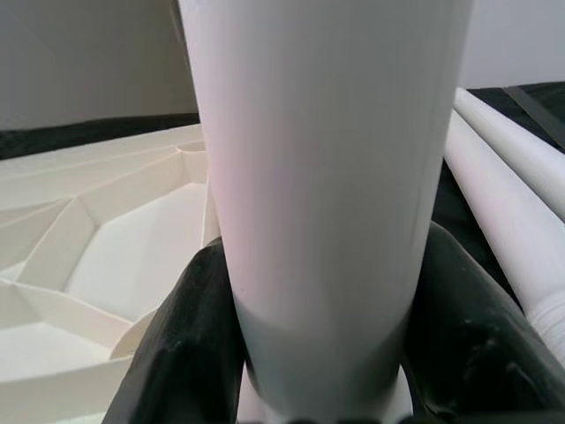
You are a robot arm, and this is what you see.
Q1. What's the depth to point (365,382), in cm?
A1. 6.7

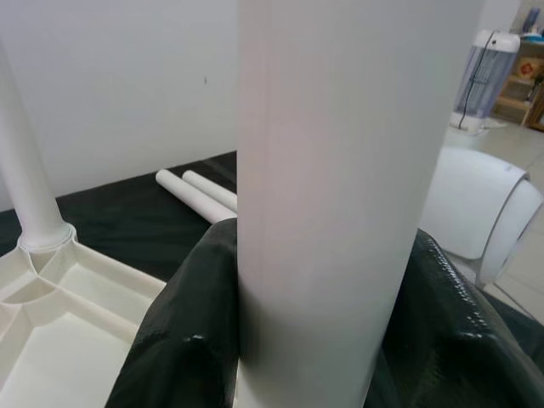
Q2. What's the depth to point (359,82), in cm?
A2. 5.0

